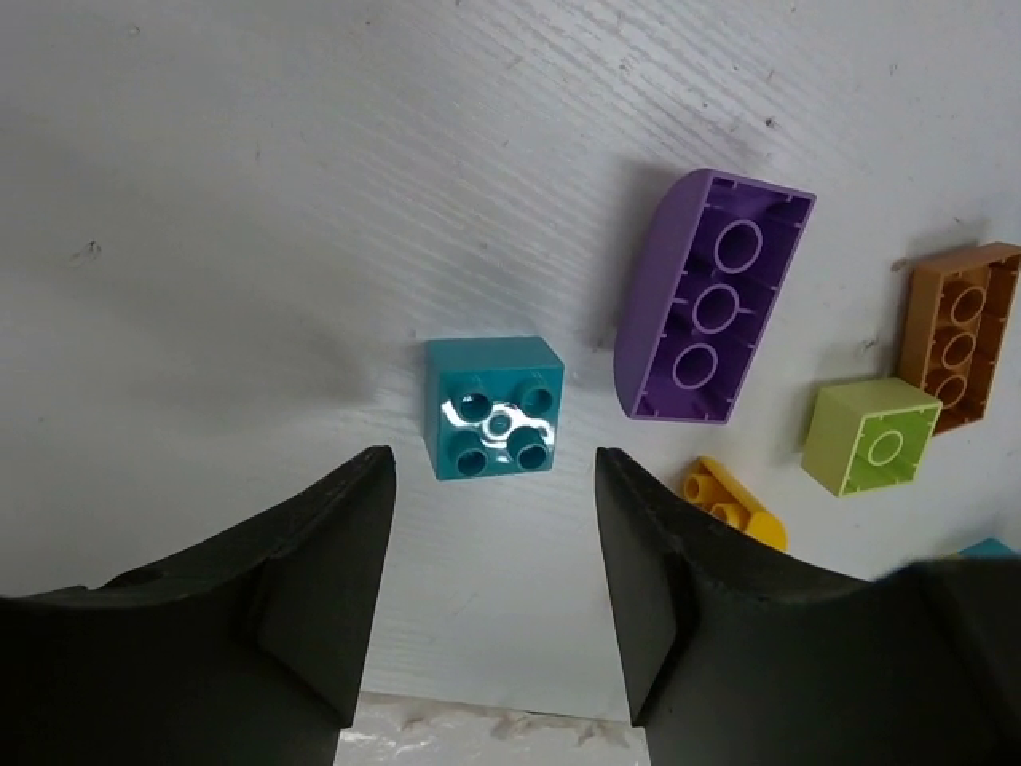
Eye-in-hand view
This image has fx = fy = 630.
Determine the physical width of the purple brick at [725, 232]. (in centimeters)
about 3.6 cm
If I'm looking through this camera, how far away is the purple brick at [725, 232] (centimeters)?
about 14.7 cm
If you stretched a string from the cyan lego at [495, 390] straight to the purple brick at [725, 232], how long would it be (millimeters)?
about 66 mm
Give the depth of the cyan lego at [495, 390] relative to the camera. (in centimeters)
about 15.2 cm
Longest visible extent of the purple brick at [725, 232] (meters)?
about 0.063 m
